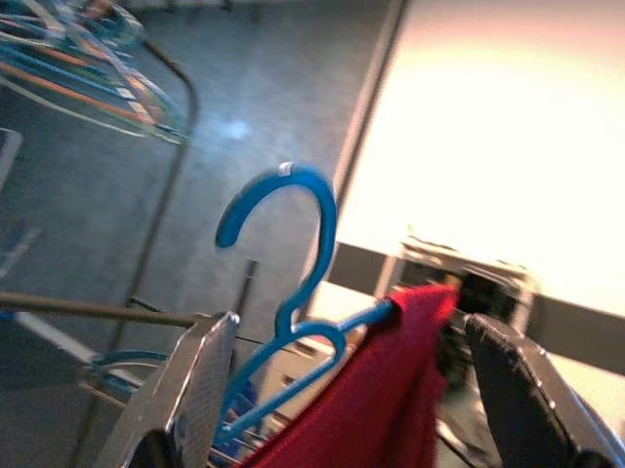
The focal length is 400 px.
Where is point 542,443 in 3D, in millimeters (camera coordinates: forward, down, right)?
(72, 38, 41)

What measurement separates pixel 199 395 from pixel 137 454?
0.02 meters

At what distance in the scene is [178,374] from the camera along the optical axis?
7.6cm

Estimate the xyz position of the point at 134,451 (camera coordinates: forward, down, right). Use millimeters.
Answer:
(63, 35, -29)

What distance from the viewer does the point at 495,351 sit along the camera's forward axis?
93 millimetres

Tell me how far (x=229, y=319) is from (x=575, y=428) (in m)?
0.08

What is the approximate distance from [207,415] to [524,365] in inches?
2.56

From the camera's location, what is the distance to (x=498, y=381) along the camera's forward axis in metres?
0.09

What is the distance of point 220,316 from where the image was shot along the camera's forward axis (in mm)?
101

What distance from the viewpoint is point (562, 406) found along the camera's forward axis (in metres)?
0.07

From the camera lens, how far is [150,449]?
0.208 feet

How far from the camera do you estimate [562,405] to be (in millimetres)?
70

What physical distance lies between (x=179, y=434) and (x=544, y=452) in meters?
0.06

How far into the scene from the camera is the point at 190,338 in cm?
8.7

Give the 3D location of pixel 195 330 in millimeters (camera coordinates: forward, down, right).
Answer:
(91, 22, -27)

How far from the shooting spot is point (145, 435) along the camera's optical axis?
0.06 metres
